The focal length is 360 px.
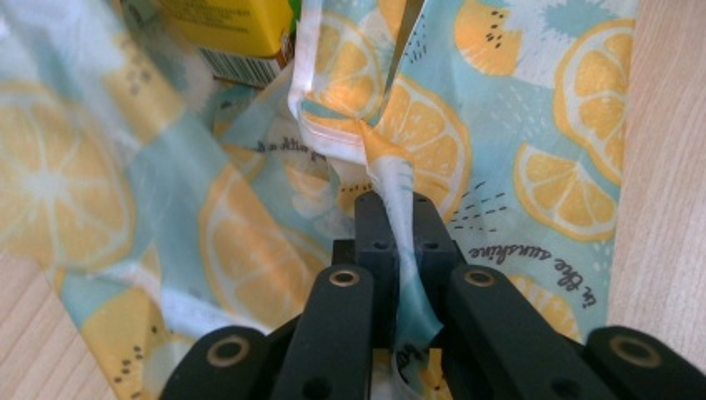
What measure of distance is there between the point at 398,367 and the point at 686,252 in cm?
10.7

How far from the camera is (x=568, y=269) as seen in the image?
0.319ft

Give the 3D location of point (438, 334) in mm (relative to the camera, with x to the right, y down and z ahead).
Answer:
(19, 29, 79)

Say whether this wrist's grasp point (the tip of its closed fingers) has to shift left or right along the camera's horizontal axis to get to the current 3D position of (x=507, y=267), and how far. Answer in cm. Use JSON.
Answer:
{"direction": "right", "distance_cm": 3.3}

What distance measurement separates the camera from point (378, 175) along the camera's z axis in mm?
99

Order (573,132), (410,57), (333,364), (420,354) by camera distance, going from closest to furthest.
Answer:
1. (333,364)
2. (420,354)
3. (573,132)
4. (410,57)

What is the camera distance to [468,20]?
142 millimetres

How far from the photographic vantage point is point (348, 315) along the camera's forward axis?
62 mm

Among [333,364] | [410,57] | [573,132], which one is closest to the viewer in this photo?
[333,364]

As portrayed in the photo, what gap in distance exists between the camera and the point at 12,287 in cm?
14.1

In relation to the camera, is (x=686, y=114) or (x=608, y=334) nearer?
(x=608, y=334)

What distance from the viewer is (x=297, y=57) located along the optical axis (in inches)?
5.65

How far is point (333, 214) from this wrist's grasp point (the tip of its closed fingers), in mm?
19

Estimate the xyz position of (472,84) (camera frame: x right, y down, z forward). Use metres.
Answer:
(0.044, -0.043, 0.135)

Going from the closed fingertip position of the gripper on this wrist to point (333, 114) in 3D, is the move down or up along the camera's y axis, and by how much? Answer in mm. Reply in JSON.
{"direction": "up", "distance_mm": 39}

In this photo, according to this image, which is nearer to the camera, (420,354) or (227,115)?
(420,354)

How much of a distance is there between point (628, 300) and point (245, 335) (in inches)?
4.60

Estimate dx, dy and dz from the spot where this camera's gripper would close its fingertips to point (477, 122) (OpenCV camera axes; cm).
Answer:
(3.4, -3.5, 1.5)

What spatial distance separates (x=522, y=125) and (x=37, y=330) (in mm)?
192

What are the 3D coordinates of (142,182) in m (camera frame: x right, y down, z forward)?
(-0.083, -0.007, 0.141)

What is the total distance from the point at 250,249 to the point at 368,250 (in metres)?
0.052

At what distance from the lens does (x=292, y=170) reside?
134 millimetres

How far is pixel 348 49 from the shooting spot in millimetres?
145

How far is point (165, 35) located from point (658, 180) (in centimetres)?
21.0

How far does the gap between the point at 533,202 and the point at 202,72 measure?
0.148 metres

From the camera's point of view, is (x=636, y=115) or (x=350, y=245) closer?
(x=350, y=245)

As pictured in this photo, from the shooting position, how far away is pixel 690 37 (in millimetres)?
142
